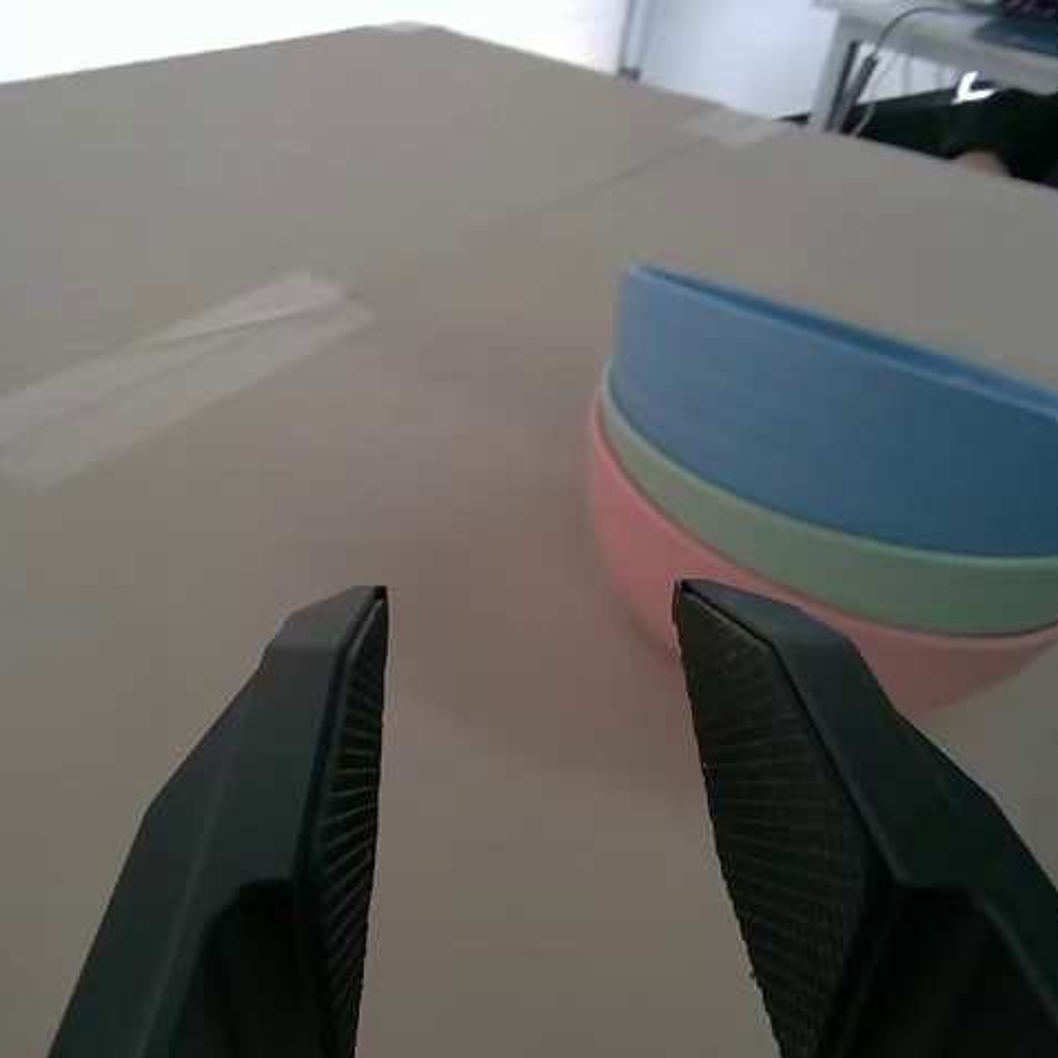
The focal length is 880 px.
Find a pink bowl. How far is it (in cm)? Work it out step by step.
Position in the image: (646, 551)
Edges: (593, 510), (997, 681)
Span in pixels = √((997 - 593)² + (681 - 510)²) = 439 px
Actual span ≈ 10.6 cm
Distance from the camera = focal length · actual span / span in pixels = 880 · 10.6 / 439 = 21.2 cm
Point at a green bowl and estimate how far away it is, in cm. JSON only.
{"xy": [852, 557], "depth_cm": 18.7}
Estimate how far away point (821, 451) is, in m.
0.179
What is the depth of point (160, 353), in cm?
35.5
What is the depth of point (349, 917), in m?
0.070
